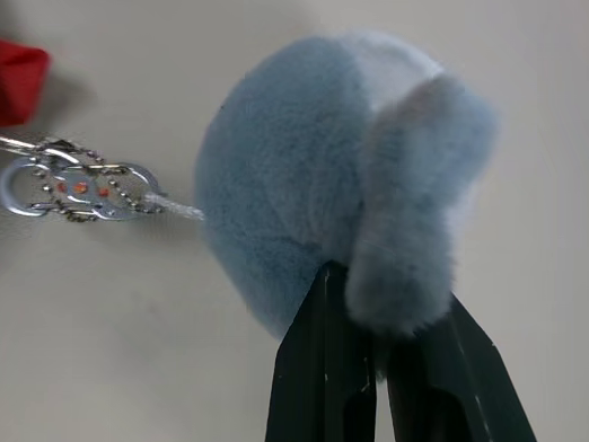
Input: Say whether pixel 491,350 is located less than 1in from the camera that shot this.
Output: No
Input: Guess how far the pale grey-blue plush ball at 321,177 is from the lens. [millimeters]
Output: 85
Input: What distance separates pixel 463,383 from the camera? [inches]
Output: 2.4
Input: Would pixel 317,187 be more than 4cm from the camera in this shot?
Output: Yes
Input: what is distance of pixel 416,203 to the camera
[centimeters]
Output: 6.6
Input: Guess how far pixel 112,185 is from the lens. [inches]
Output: 5.4
